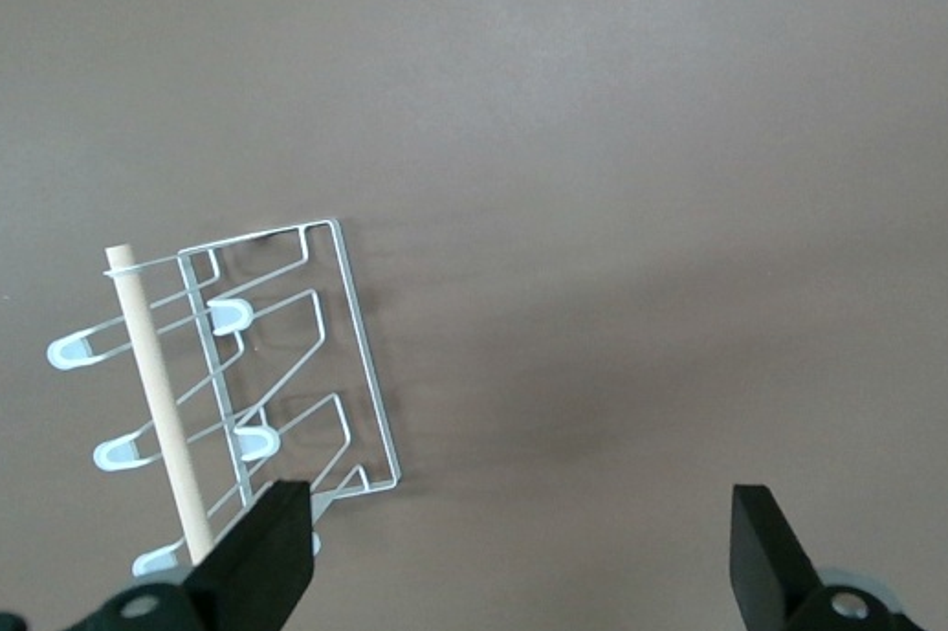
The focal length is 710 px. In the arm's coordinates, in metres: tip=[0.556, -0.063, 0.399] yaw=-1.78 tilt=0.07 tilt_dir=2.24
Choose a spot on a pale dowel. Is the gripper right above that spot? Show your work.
Pale dowel: at (138, 320)
Going straight down, the gripper lands at: (581, 231)
Gap right in the picture ≈ -0.252 m
Gap up in the picture ≈ -0.023 m
Picture right, in the arm's axes = (cos(yaw), sin(yaw)) = (cos(-1.78), sin(-1.78)) = (-0.208, -0.978)
Picture up, in the arm's axes = (-sin(yaw), cos(yaw)) = (0.978, -0.208)
Move = gap right × picture right + gap up × picture up = -0.252 × (-0.208, -0.978) + (-0.023) × (0.978, -0.208) = (0.030, 0.251) m
Target = tip + move = (0.556, -0.063) + (0.030, 0.251) = (0.586, 0.188) m
Length of the move = √(0.030² + 0.251²) = 0.253 m
Lined up (within 0.02 m)? 0.253 ≥ 0.02, so no
